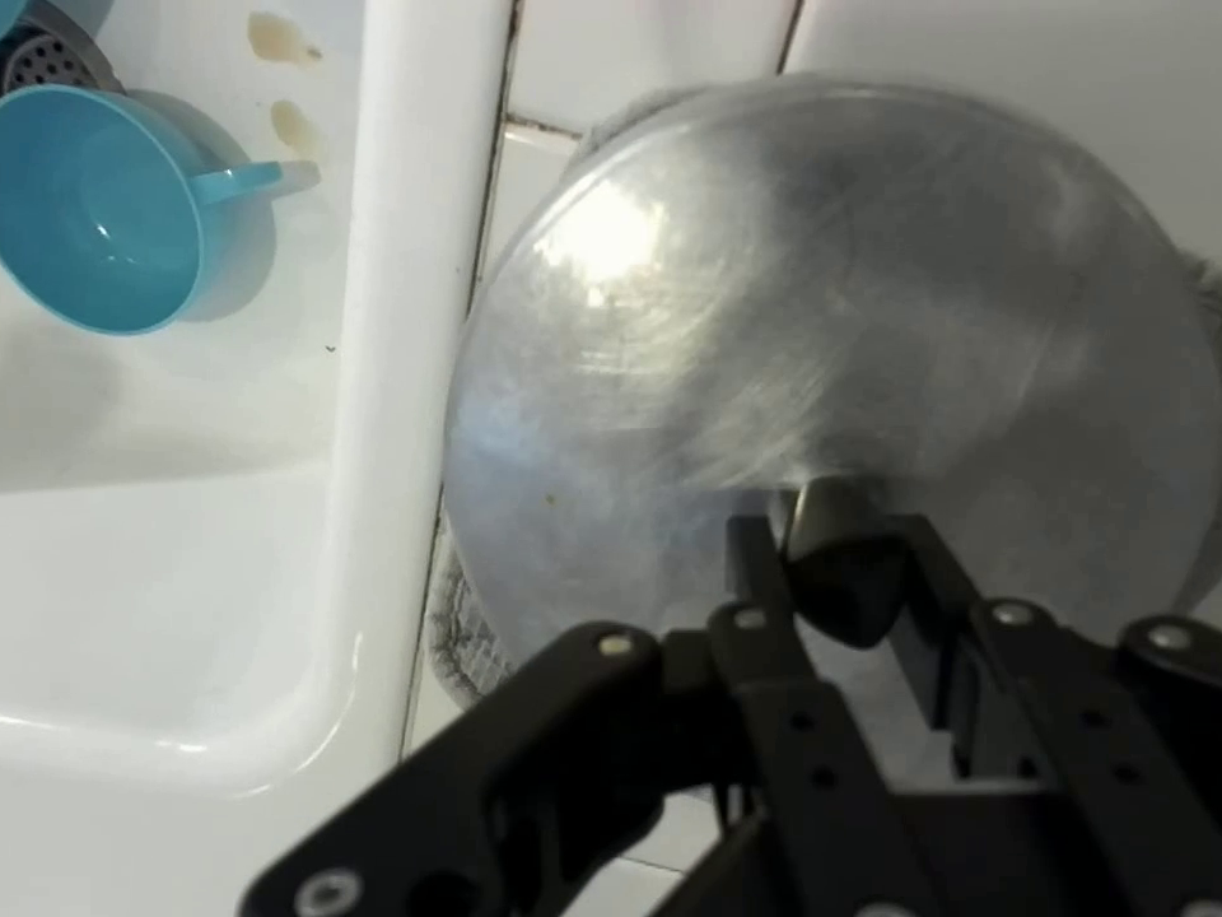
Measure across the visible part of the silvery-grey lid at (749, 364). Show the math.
Physical size ≈ 13.8 cm
Opposite edges: (454, 377), (1209, 346)
Size in the image = √((1209 - 454)² + (377 - 346)²) = 756 px
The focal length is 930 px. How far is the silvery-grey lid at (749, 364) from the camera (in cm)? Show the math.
Distance = focal length · physical size / size in the image = 930 · 13.8 / 756 = 17.0 cm
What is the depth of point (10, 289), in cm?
43.6
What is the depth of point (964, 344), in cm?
16.6
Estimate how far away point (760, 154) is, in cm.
15.6
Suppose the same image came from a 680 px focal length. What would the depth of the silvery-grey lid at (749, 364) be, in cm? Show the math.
Distance = focal length · physical size / size in the image = 680 · 13.8 / 756 = 12.4 cm
